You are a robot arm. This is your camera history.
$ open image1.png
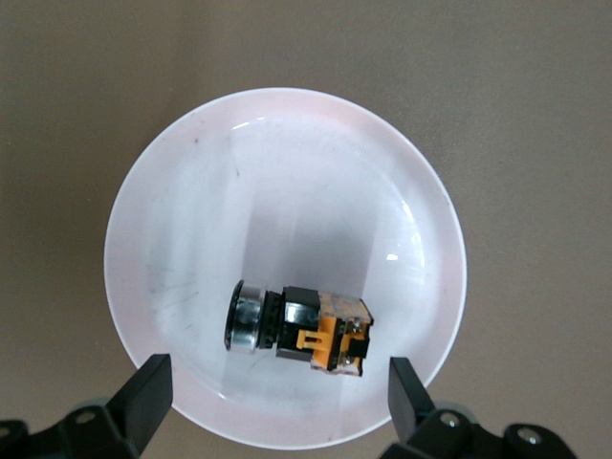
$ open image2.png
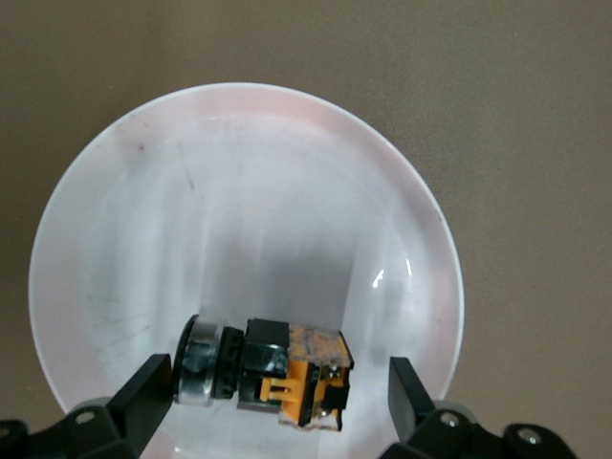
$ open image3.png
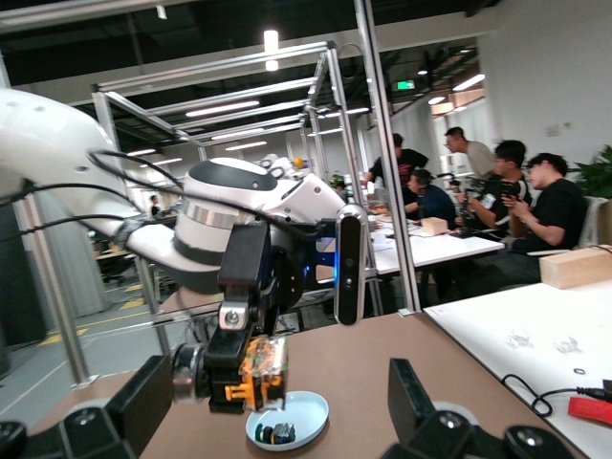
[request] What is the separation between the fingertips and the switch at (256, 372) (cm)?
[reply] Approximately 10.6 centimetres.
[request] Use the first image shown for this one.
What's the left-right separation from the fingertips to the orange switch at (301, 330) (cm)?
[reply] Right: 0.8 centimetres.
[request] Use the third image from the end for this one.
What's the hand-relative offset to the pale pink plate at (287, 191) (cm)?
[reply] Right: 0.0 centimetres, up: 7.6 centimetres, forward: 4.3 centimetres.
